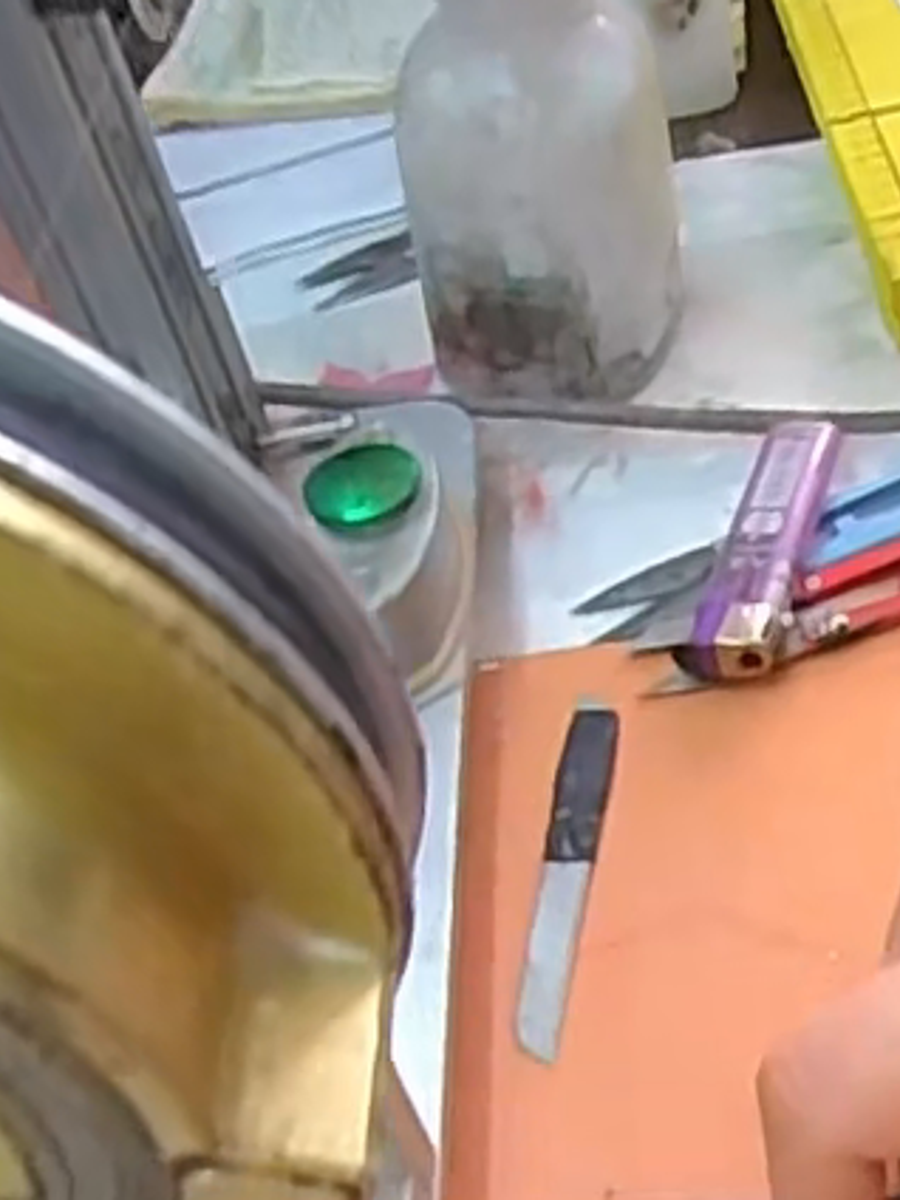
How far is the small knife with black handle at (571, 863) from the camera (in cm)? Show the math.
Endpoints: (597, 705), (537, 1059)
Actual size ≈ 6.9 cm
Apparent size = √((597 - 537)² + (1059 - 705)²) = 359 px
Focal length ≈ 1570 px
Depth = focal length × actual size / apparent size = 1570 × 6.9 / 359 = 30.2 cm
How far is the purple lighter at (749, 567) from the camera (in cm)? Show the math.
Endpoints: (820, 420), (720, 682)
Actual size ≈ 6.2 cm
Apparent size = √((820 - 720)² + (682 - 420)²) = 280 px
Depth = focal length × actual size / apparent size = 1570 × 6.2 / 280 = 34.8 cm
